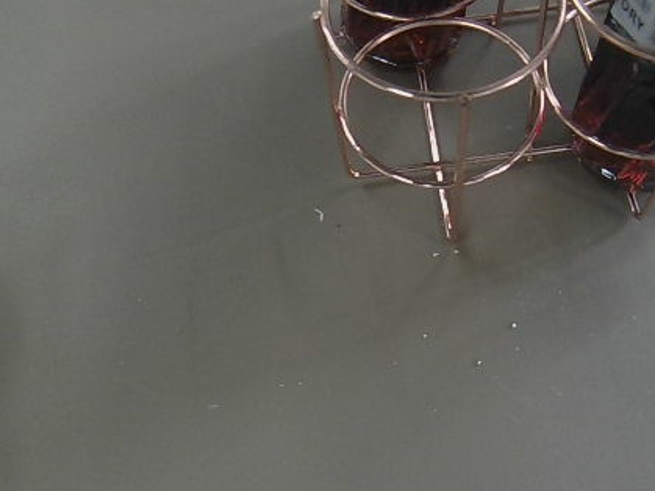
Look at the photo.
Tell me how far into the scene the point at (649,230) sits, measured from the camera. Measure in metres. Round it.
0.33 m

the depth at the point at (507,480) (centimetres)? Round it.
30 cm

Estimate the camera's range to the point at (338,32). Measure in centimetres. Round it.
40 cm

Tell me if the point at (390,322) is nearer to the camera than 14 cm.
no

